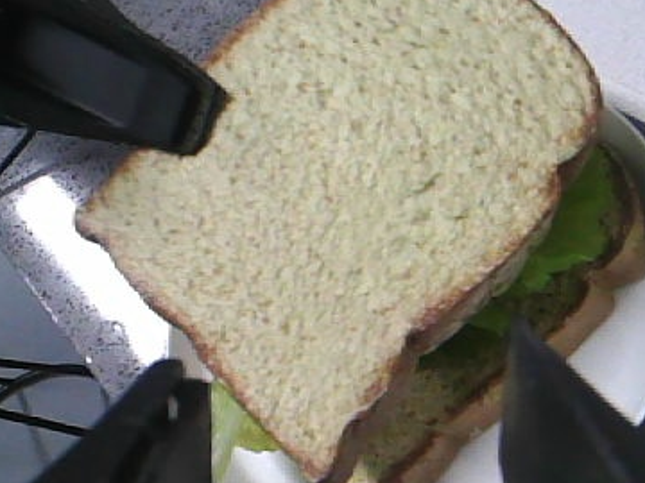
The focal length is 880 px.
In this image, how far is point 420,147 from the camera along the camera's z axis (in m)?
0.25

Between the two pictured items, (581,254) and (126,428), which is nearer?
(126,428)

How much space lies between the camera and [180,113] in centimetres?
25.8

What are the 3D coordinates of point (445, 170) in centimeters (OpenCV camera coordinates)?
(3.4, -2.0, 24.4)

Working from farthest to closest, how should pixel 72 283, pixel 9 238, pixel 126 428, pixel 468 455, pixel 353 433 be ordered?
1. pixel 9 238
2. pixel 72 283
3. pixel 468 455
4. pixel 353 433
5. pixel 126 428

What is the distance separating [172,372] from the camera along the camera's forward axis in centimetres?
10.8

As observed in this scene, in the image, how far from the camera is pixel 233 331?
9.71 inches

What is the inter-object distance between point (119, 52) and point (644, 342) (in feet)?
0.58

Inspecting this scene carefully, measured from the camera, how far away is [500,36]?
0.25 metres

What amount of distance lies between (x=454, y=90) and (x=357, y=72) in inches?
1.15

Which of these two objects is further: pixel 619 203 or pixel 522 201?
pixel 619 203

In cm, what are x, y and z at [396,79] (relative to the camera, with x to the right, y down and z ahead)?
(2.2, -4.7, 25.4)

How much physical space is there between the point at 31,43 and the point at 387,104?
0.359ft

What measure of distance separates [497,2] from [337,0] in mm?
48

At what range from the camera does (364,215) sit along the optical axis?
0.25 m

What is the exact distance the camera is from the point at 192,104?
0.26 metres

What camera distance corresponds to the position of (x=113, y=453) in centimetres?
8.9

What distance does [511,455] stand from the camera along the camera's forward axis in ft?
0.33

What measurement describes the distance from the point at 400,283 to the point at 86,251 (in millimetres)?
212

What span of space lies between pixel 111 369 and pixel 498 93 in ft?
0.66

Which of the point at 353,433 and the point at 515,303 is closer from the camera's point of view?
the point at 353,433

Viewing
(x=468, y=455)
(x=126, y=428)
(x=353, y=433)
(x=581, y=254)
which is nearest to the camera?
(x=126, y=428)

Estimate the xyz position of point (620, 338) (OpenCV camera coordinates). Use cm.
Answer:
(9.1, 2.9, 27.1)
